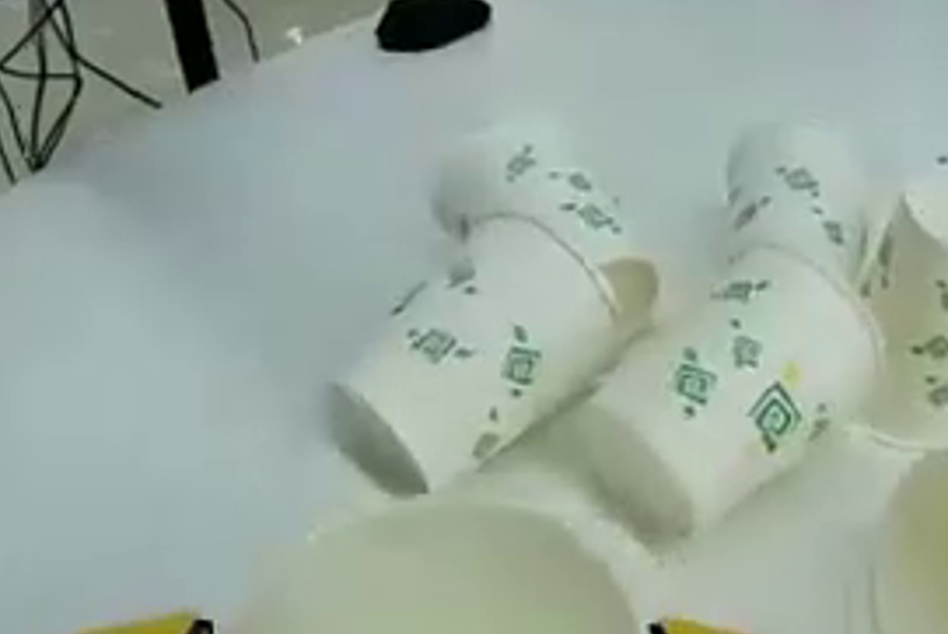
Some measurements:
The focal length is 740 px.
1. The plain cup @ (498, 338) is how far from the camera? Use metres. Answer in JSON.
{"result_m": 0.224}
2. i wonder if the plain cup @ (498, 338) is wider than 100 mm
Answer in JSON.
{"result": false}
